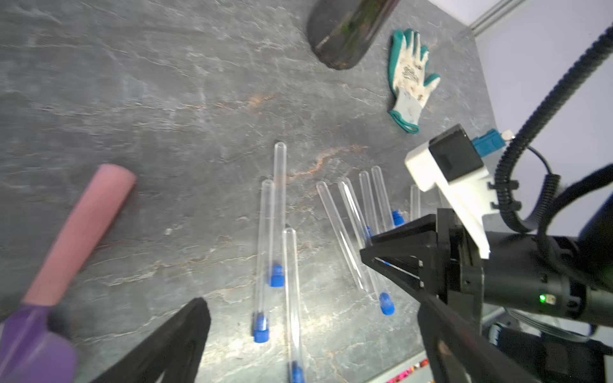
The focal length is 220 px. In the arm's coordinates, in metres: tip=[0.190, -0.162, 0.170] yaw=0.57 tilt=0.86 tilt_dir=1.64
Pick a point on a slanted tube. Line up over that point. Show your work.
Slanted tube: at (265, 237)
Where the gripper would land: (238, 275)
Offset right in the picture ~ 0.027 m
Offset up in the picture ~ 0.038 m
Picture right, in the arm's axes = (cos(yaw), sin(yaw)) = (cos(0.57), sin(0.57)) = (0.842, 0.540)
Picture up, in the arm's axes = (-sin(yaw), cos(yaw)) = (-0.540, 0.842)
Move = offset right * picture right + offset up * picture up = 0.027 * (0.842, 0.540) + 0.038 * (-0.540, 0.842) = (0.002, 0.047) m
New position = tip + move = (0.190, -0.162) + (0.002, 0.047) = (0.192, -0.115) m
Distance to move = sqrt(0.002**2 + 0.047**2) = 0.047 m
Lined up to begin with (within 0.02 m)? 0.047 >= 0.02, so no
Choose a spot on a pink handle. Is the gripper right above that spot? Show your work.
Pink handle: at (111, 184)
Where the gripper would land: (238, 275)
Offset right in the picture ~ -0.112 m
Offset up in the picture ~ 0.074 m
Picture right, in the arm's axes = (cos(yaw), sin(yaw)) = (cos(0.57), sin(0.57)) = (0.842, 0.540)
Picture up, in the arm's axes = (-sin(yaw), cos(yaw)) = (-0.540, 0.842)
Move = offset right * picture right + offset up * picture up = -0.112 * (0.842, 0.540) + 0.074 * (-0.540, 0.842) = (-0.134, 0.002) m
New position = tip + move = (0.190, -0.162) + (-0.134, 0.002) = (0.056, -0.160) m
Distance to move = sqrt((-0.134)**2 + 0.002**2) = 0.134 m
Lined up (within 0.02 m)? 0.134 >= 0.02, so no
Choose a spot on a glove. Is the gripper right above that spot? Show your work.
Glove: at (412, 89)
Where the gripper would land: (238, 275)
Offset right in the picture ~ 0.295 m
Offset up in the picture ~ 0.300 m
Picture right, in the arm's axes = (cos(yaw), sin(yaw)) = (cos(0.57), sin(0.57)) = (0.842, 0.540)
Picture up, in the arm's axes = (-sin(yaw), cos(yaw)) = (-0.540, 0.842)
Move = offset right * picture right + offset up * picture up = 0.295 * (0.842, 0.540) + 0.300 * (-0.540, 0.842) = (0.086, 0.412) m
New position = tip + move = (0.190, -0.162) + (0.086, 0.412) = (0.276, 0.250) m
Distance to move = sqrt(0.086**2 + 0.412**2) = 0.421 m
Lined up (within 0.02 m)? 0.421 >= 0.02, so no
